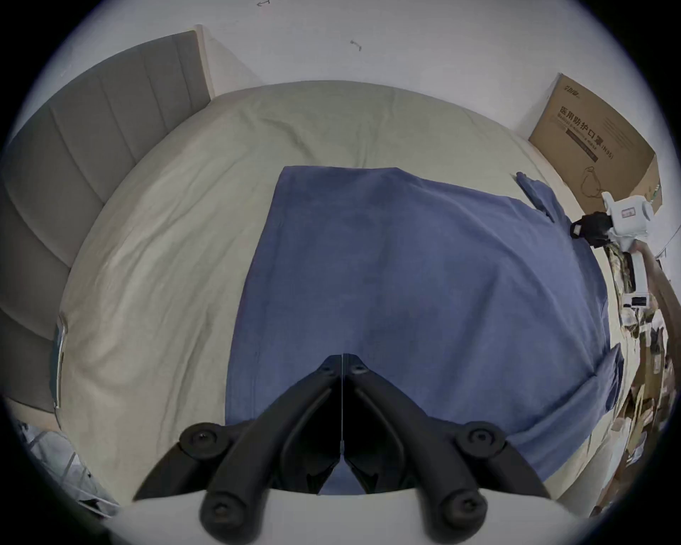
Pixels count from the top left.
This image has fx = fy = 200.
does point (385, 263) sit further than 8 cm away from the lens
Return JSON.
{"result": true}
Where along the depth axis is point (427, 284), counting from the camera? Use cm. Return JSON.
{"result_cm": 16.2}
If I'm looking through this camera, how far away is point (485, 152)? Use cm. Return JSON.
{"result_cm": 32.0}
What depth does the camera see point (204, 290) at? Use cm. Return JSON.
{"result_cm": 14.9}
